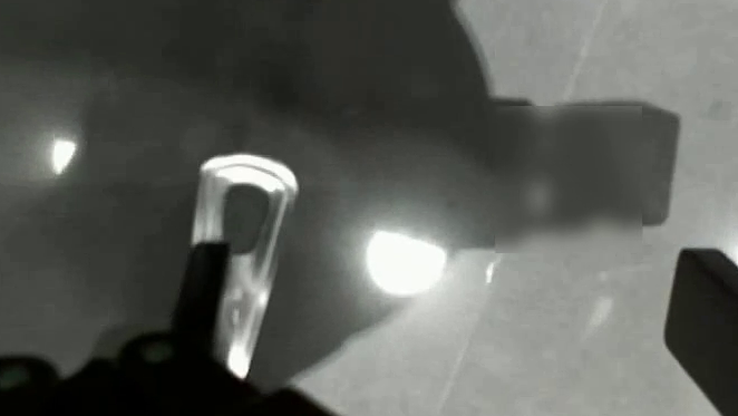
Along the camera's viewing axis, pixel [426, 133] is 20 cm out.
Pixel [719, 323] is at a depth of 15 cm.
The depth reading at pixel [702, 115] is 22 cm.
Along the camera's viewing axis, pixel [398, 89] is 20 cm out.
